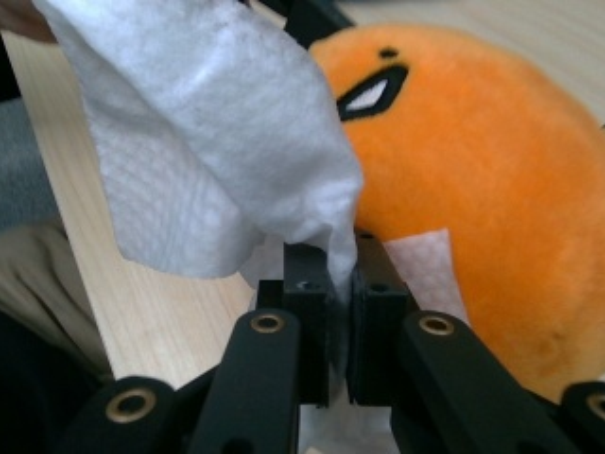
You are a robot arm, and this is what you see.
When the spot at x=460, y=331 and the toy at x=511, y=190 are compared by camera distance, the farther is the toy at x=511, y=190.
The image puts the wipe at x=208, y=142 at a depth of 7.7 cm.
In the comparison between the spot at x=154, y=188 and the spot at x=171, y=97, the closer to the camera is the spot at x=171, y=97.
